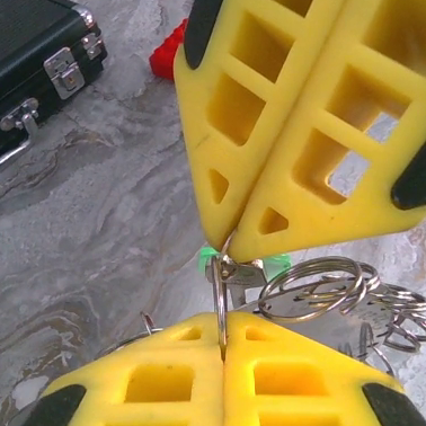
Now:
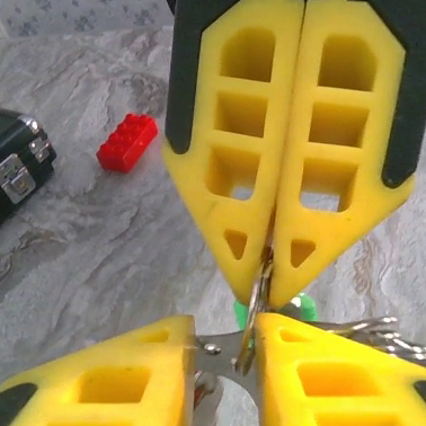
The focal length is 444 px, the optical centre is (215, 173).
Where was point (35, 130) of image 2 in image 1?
[89, 23]
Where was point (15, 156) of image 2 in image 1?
[67, 49]
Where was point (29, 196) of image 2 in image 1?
[76, 94]
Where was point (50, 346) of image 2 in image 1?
[94, 248]
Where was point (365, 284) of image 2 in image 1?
[420, 234]
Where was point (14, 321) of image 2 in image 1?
[59, 219]
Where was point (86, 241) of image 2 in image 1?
[133, 149]
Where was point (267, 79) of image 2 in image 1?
moved
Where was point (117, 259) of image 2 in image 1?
[165, 172]
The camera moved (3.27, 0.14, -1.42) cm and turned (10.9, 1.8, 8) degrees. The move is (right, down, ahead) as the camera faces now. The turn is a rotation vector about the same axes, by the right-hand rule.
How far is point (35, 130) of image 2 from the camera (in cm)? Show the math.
Same point in image 1: (89, 23)
Lens distortion: small
Without the rotation = (89, 23) rotated by (-10.9, -1.8, -8) degrees = (66, 130)
Parallax in x = 66 − 35 = 31 px
Pixels from centre = 66 − 215 = -149 px
Depth = (focal length × move right − pixels from centre × move ahead) / parallax = (444 × 3.27 − (-149) × (-1.42)) / 31 = (1451.88 − 211.58) / 31 = 1240.3 / 31 = 40.0 cm
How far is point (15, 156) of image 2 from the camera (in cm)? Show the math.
Same point in image 1: (67, 49)
Lens distortion: small
Without the rotation = (67, 49) rotated by (-10.9, -1.8, -8) degrees = (46, 157)
Parallax in x = 46 − 15 = 31 px
Pixels from centre = 46 − 215 = -169 px
Depth = (focal length × move right − pixels from centre × move ahead) / parallax = (444 × 3.27 − (-169) × (-1.42)) / 31 = (1451.88 − 239.98) / 31 = 1211.9 / 31 = 39.1 cm
